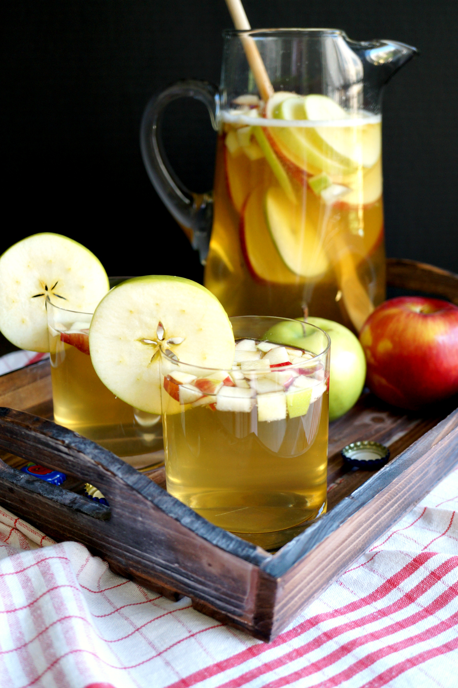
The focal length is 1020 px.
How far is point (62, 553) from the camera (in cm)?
54.2
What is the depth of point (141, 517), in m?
0.515
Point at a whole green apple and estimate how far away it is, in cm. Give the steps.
Pixel: (340, 358)
Edges: (297, 318), (360, 392)
Apparent size = √((360 − 297)² + (392 − 318)²) = 97 px
Real size ≈ 6.5 cm
Distance from the camera = focal length × real size ÷ apparent size = 1020 × 6.5 ÷ 97 = 68.4 cm
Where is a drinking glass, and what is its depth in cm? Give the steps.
Pixel: (251, 434)
Edges: (241, 537), (264, 318)
Apparent size = √((264 − 241)² + (537 − 318)²) = 220 px
Real size ≈ 11.6 cm
Distance from the camera = focal length × real size ÷ apparent size = 1020 × 11.6 ÷ 220 = 53.8 cm
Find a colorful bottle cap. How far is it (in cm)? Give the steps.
Pixel: (366, 455)
Edges: (340, 452), (389, 456)
Apparent size = √((389 − 340)² + (456 − 452)²) = 49 px
Real size ≈ 3.1 cm
Distance from the camera = focal length × real size ÷ apparent size = 1020 × 3.1 ÷ 49 = 64.5 cm
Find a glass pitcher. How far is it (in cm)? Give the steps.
Pixel: (289, 176)
Edges: (283, 316), (293, 29)
Apparent size = √((293 − 283)² + (316 − 29)²) = 287 px
Real size ≈ 19.9 cm
Distance from the camera = focal length × real size ÷ apparent size = 1020 × 19.9 ÷ 287 = 70.7 cm
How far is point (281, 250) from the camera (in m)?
0.703
